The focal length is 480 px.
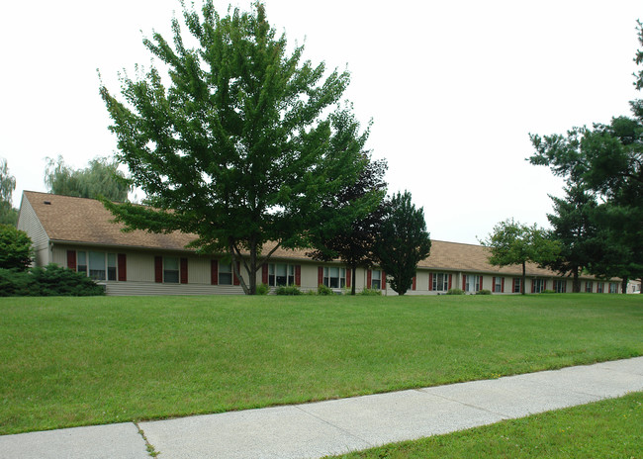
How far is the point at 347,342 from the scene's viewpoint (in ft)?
31.9

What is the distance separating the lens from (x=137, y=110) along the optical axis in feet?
60.7

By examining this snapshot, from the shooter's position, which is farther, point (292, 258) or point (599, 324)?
point (292, 258)

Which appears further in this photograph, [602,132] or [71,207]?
[71,207]

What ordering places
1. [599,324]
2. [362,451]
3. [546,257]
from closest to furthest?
[362,451] → [599,324] → [546,257]

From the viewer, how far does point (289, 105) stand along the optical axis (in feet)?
68.1

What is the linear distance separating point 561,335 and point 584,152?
9.56 metres

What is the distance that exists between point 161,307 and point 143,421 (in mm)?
7508

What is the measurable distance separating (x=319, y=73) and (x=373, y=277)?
57.4 feet

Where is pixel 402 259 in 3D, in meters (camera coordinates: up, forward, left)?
(-1.53, 24.22, -4.10)

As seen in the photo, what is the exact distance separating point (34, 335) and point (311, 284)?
22.6 m

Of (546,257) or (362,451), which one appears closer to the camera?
(362,451)

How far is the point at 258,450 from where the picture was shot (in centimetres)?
448

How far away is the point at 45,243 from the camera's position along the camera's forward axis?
22.8 metres

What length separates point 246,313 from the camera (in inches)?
483

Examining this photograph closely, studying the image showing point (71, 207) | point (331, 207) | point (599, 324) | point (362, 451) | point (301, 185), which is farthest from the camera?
point (71, 207)

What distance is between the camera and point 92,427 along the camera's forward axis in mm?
5078

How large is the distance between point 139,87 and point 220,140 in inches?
139

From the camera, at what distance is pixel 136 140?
1830cm

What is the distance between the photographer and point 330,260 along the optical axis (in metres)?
27.0

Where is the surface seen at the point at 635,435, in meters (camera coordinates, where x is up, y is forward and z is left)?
(-2.08, 4.81, -3.17)

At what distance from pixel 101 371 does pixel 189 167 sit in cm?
1239

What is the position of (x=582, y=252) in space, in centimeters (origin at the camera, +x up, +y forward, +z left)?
(-211, 4319, -2362)
